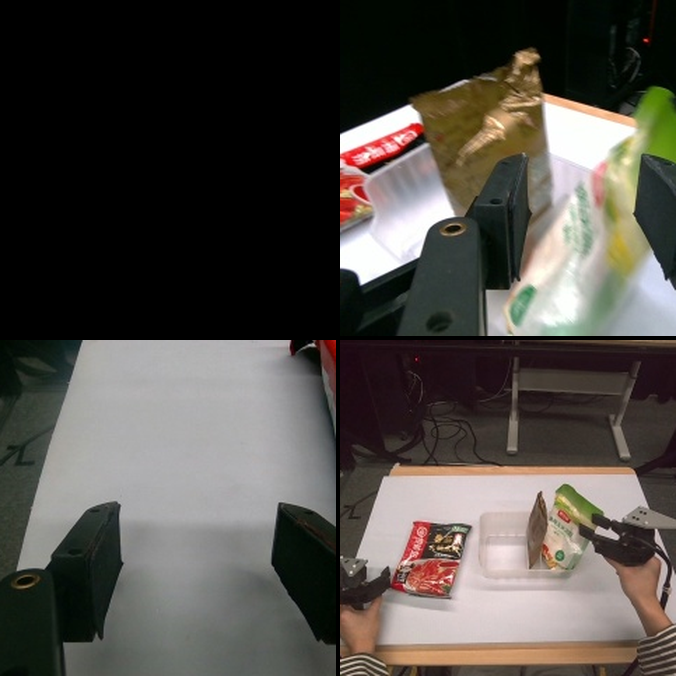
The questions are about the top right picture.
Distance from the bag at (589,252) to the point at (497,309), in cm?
11.7 cm
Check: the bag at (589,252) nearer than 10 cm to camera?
no
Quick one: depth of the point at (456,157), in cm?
16.1 cm
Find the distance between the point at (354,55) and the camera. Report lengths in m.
1.075 m
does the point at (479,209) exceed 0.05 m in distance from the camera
yes
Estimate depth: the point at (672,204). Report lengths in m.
0.072 m
